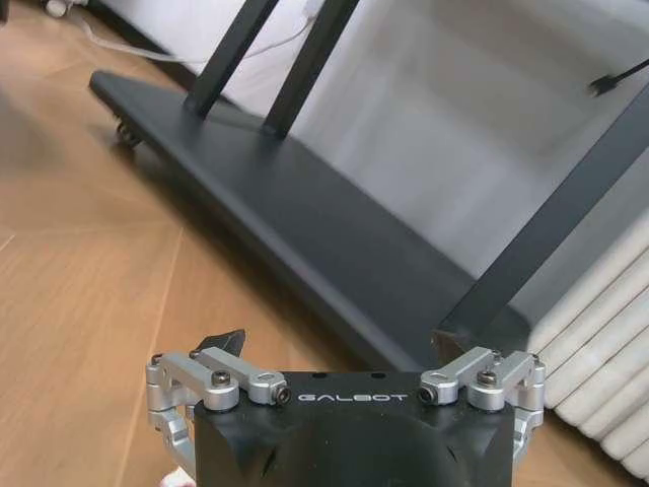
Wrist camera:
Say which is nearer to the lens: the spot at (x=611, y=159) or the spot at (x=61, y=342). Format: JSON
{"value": "spot at (x=61, y=342)"}
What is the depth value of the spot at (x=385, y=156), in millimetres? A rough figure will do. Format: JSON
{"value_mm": 834}
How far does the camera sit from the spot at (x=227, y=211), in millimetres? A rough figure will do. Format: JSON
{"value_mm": 448}
